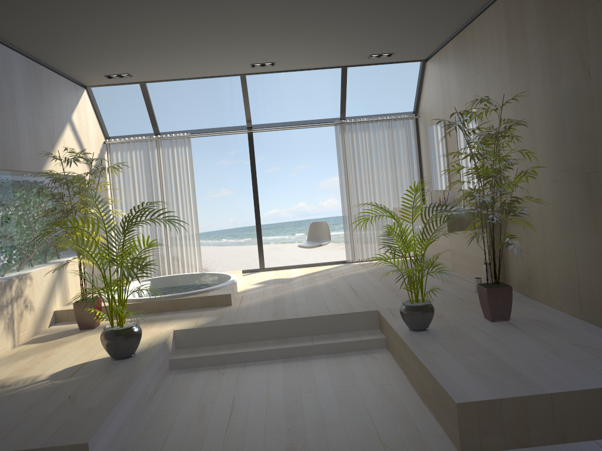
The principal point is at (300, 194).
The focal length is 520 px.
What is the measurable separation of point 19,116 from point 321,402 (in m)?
3.87

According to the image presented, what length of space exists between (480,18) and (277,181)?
13065 mm

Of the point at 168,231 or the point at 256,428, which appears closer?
the point at 256,428

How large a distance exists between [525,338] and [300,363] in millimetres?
1728

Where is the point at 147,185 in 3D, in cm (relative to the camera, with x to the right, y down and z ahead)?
(-219, -12, 742)

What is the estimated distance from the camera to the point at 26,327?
15.7 feet

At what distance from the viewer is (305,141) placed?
58.8ft

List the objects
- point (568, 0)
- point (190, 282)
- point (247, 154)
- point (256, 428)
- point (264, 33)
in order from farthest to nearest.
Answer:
1. point (247, 154)
2. point (190, 282)
3. point (264, 33)
4. point (568, 0)
5. point (256, 428)

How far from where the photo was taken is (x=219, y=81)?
17674mm

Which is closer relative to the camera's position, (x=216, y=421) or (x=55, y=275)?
(x=216, y=421)

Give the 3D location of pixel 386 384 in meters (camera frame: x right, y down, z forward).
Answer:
(0.60, 1.33, 3.63)

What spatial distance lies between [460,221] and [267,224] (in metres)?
13.1

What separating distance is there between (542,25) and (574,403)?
2.79 metres

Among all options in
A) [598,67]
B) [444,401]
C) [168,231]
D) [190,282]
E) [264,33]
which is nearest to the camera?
[444,401]

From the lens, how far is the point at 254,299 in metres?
5.64

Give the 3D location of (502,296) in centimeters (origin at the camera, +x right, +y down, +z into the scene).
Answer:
(154, 78, 396)

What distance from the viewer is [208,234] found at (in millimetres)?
17522

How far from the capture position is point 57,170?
5.76 meters

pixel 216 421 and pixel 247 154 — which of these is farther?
pixel 247 154

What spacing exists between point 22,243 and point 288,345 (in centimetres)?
270

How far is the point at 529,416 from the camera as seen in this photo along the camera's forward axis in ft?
8.66

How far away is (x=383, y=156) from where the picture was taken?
7.64m

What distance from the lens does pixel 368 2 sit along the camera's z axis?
15.2 ft
